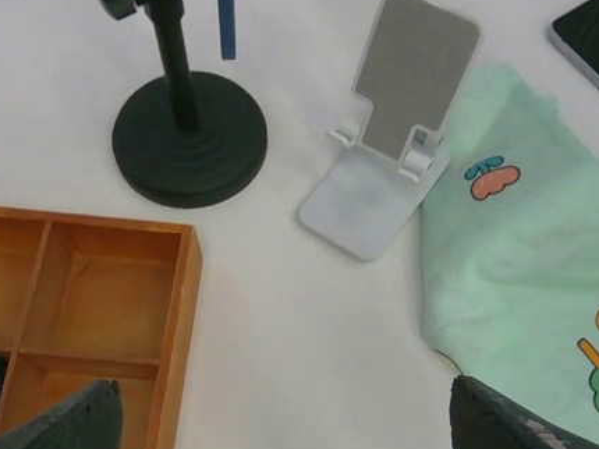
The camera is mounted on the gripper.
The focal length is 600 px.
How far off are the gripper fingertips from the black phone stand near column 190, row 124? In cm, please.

31.6 cm

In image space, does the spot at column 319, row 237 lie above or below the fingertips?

above

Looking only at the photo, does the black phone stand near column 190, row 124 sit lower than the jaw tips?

no

